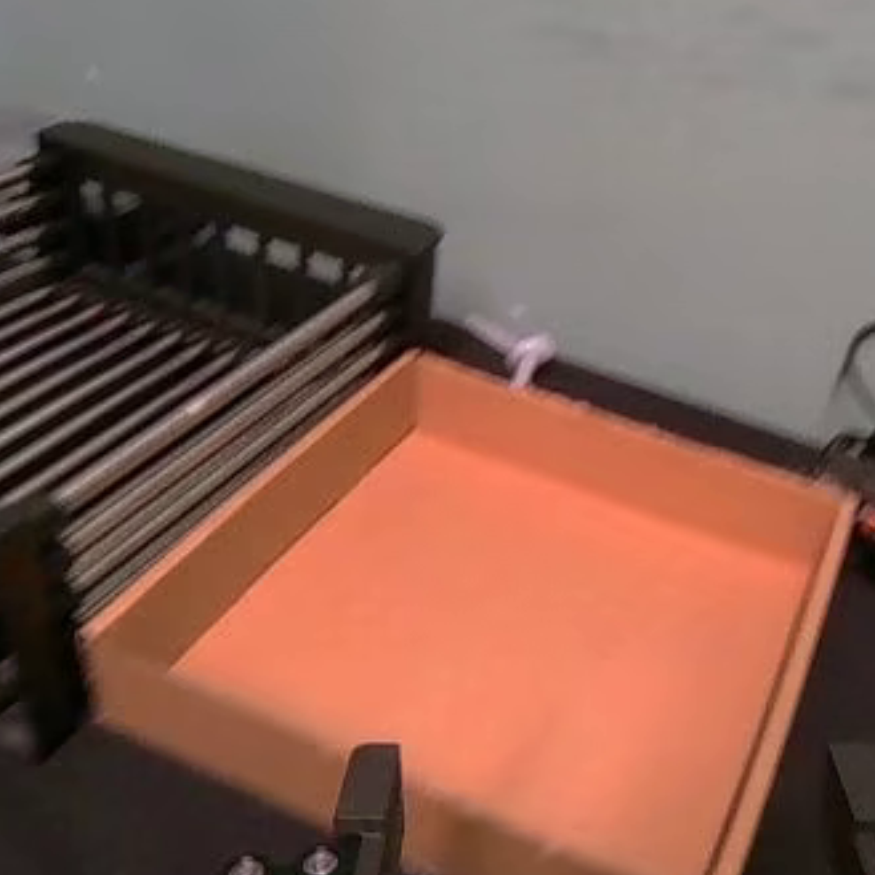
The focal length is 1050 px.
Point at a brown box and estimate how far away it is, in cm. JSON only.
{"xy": [527, 586], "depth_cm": 40.2}
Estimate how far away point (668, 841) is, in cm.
31.6
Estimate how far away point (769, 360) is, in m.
0.52
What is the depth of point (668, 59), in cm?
46.6
